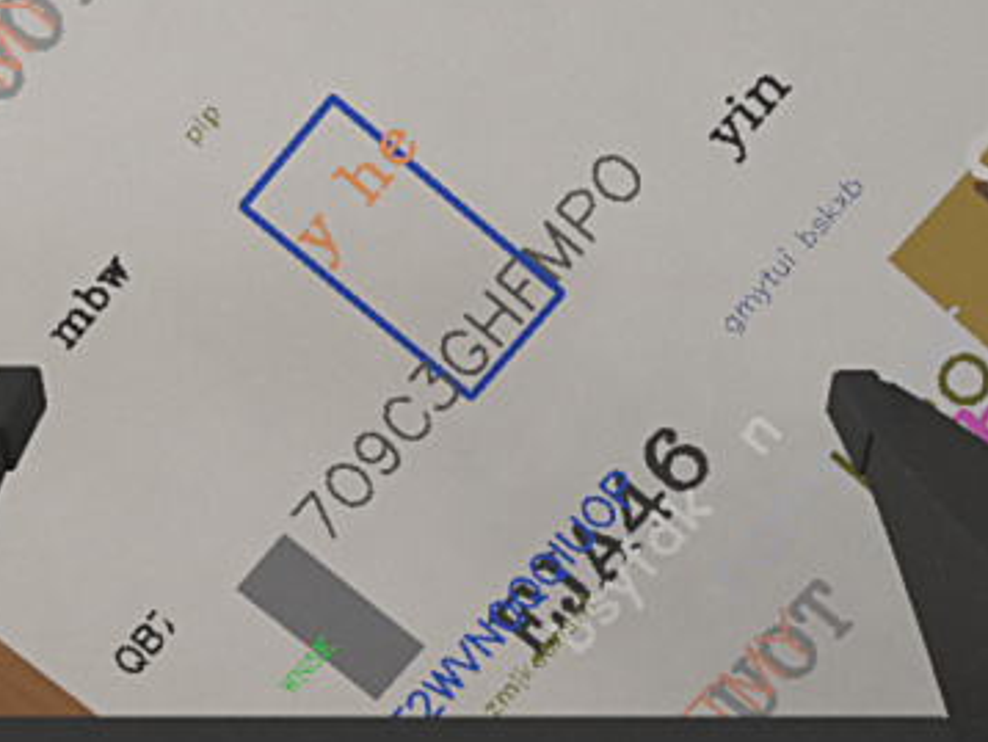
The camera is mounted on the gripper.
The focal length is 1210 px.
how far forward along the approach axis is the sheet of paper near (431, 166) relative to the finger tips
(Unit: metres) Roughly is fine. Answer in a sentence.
Moving straight along its axis, the tool tip reaches the level of the sheet of paper near (431, 166) after 0.05 m.
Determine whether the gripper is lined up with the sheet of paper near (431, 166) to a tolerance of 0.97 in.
Yep
